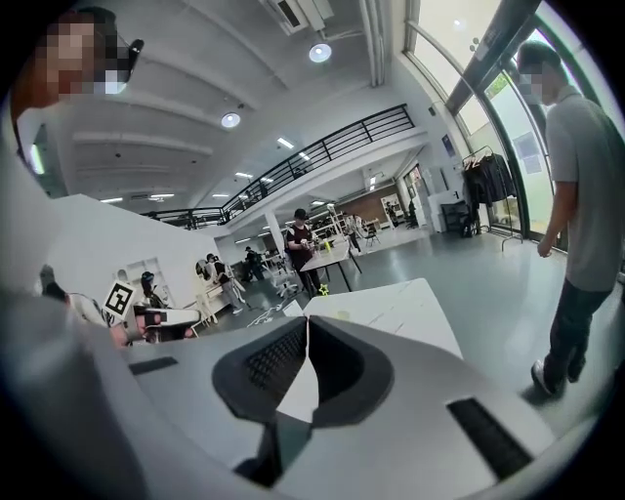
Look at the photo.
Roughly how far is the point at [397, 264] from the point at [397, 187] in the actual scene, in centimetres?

The point at [397, 187] lies at a distance from the point at [397, 264] of about 432.8 centimetres.

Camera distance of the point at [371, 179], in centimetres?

The point at [371, 179] has a depth from the camera of 492.6 centimetres.

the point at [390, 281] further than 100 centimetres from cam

Yep

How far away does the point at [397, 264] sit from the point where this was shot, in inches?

From where the picture was taken, the point at [397, 264] is about 106.6 inches away.

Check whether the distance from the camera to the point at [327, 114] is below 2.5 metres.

Nope

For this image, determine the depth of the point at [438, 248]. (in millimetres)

In this image, the depth of the point at [438, 248] is roughly 2468 millimetres.

